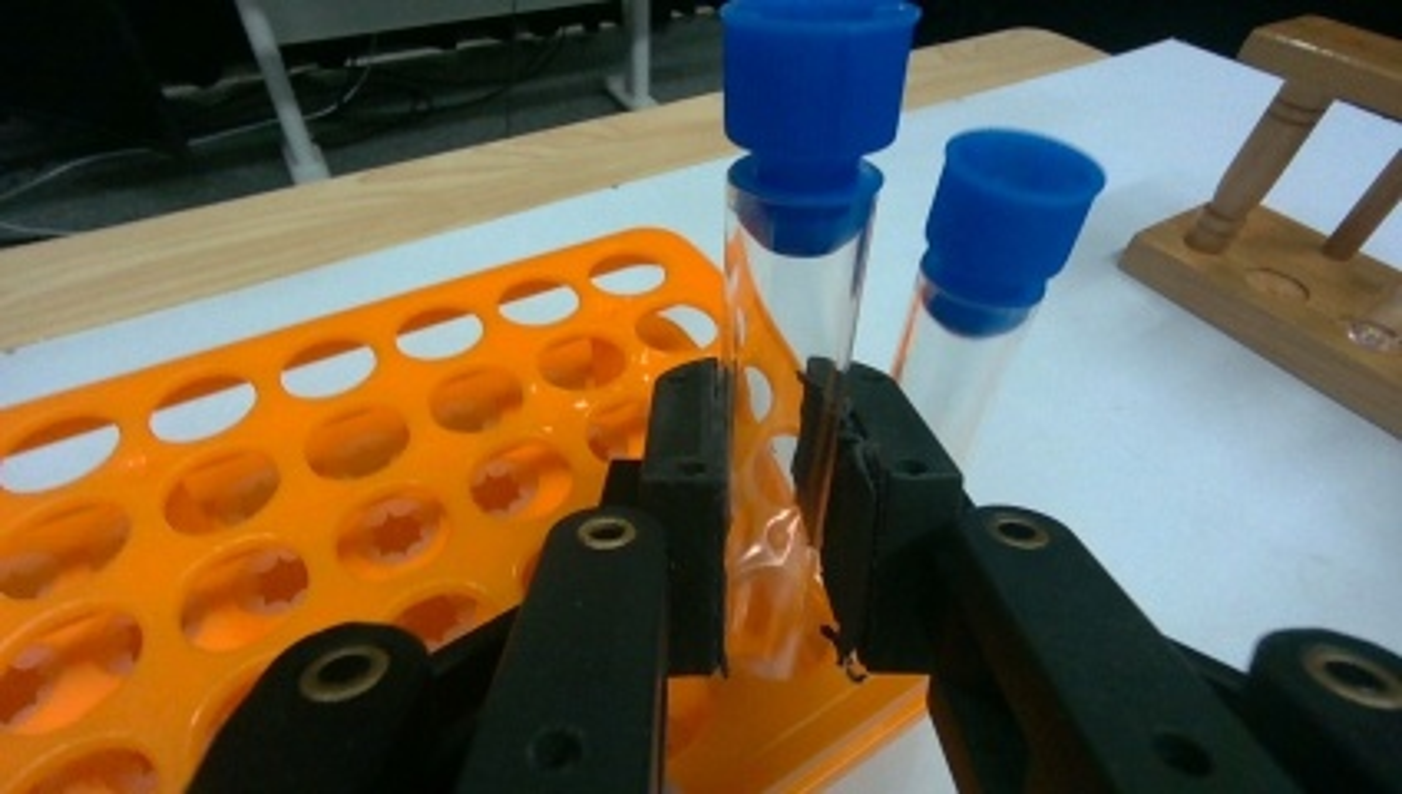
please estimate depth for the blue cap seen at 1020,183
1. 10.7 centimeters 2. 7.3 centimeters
2
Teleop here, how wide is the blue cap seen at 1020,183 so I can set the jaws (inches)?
0.6 inches.
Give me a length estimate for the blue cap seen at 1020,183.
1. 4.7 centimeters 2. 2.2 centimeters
2
